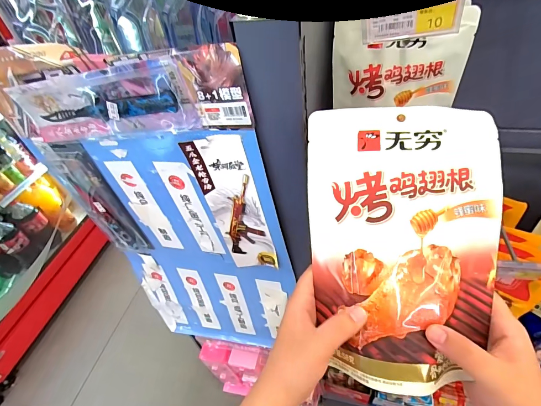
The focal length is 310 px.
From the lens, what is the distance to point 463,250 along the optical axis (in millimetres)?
264

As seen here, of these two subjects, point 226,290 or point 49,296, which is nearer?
point 226,290

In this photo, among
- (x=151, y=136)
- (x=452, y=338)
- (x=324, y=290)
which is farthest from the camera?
(x=151, y=136)

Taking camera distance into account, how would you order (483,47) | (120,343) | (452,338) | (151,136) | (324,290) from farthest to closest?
1. (120,343)
2. (483,47)
3. (151,136)
4. (324,290)
5. (452,338)

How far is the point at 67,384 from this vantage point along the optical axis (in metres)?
1.282

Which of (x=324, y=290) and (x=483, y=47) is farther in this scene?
(x=483, y=47)

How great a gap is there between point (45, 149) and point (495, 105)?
2.523ft

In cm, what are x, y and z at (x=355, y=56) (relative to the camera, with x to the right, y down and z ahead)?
(11.4, -19.6, 40.9)

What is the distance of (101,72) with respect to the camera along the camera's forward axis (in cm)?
34.1

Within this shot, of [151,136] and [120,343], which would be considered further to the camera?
[120,343]

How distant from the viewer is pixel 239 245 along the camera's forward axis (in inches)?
19.62

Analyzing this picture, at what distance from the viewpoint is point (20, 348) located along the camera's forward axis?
134.0 cm

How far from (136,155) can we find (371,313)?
1.183 feet

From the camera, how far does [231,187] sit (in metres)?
0.409

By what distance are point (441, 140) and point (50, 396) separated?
1662 millimetres

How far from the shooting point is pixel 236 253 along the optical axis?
50.9 centimetres

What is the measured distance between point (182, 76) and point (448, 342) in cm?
34.5

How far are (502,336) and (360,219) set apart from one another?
0.492ft

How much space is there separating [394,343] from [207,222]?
0.327 meters

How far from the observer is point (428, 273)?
259mm

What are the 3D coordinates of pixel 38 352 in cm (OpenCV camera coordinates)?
(-103.7, 66.7, 139.5)

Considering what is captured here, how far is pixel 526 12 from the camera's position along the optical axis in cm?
48.0

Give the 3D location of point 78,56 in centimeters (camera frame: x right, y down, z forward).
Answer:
(-20.7, -15.8, 33.5)
